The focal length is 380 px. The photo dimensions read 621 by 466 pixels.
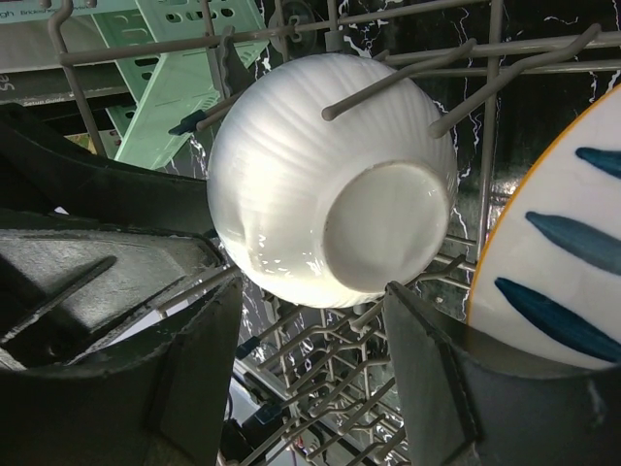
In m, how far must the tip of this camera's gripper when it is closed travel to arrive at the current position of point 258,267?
0.02

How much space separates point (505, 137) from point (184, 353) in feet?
0.63

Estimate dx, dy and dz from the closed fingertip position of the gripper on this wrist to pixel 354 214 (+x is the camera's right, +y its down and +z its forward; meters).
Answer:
(0.016, -0.028, -0.011)

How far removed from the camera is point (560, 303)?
0.08 m

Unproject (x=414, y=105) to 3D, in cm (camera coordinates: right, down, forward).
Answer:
(3.8, -5.0, 14.5)

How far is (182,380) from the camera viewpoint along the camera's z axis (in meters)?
0.08

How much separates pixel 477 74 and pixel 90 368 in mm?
212

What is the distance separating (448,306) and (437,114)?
171mm

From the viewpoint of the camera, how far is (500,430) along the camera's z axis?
5.9 cm

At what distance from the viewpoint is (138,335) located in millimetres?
89

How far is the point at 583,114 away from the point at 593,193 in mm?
16

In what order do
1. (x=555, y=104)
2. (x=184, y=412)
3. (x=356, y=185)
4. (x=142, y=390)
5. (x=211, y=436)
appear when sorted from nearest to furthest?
(x=142, y=390)
(x=184, y=412)
(x=211, y=436)
(x=356, y=185)
(x=555, y=104)

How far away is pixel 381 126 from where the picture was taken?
0.14 metres

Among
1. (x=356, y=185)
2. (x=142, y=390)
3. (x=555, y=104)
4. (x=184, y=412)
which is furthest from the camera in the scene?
(x=555, y=104)

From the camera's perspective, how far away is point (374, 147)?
0.13 metres

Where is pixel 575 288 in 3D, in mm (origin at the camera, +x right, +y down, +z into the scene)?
(53, 10, 76)

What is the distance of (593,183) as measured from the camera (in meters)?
0.07

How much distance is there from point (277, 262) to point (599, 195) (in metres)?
0.10

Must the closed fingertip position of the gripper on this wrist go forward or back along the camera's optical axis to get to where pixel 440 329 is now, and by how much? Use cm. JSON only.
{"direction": "back", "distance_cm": 5.7}

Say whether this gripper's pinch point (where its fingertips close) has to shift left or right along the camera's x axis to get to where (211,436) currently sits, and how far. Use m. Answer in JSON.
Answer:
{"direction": "left", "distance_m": 0.027}

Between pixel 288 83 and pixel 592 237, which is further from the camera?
pixel 288 83

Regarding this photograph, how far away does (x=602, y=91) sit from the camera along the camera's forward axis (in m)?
0.16

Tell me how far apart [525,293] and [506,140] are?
0.15 metres

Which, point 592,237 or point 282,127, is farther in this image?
point 282,127

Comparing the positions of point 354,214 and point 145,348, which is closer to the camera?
point 145,348

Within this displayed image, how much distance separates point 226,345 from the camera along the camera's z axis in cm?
12.1

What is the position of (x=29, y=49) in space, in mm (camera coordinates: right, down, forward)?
(-218, -144, 288)
